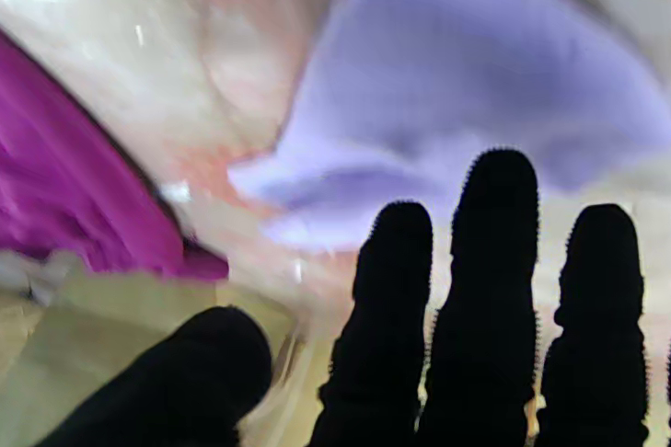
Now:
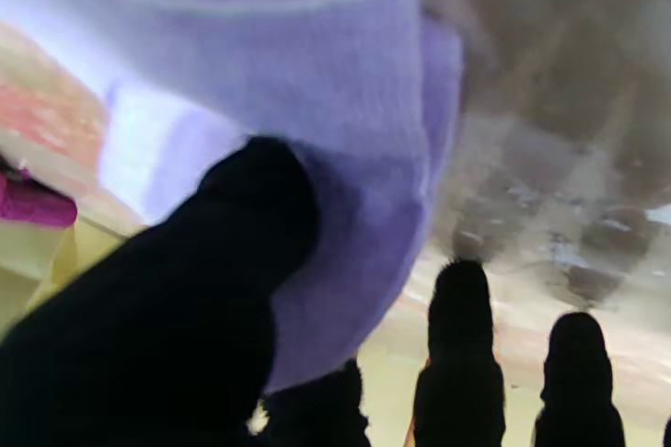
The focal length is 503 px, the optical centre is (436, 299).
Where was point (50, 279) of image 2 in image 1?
hidden
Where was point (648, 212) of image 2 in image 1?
out of view
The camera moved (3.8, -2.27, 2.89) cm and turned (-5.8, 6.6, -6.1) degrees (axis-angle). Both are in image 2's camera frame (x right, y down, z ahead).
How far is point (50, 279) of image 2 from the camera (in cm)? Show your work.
Match in image 1: hidden, so can't triangulate
Depth ≈ 37.8 cm
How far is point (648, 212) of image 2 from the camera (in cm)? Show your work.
Match in image 1: out of view, so can't triangulate
Depth ≈ 10.0 cm
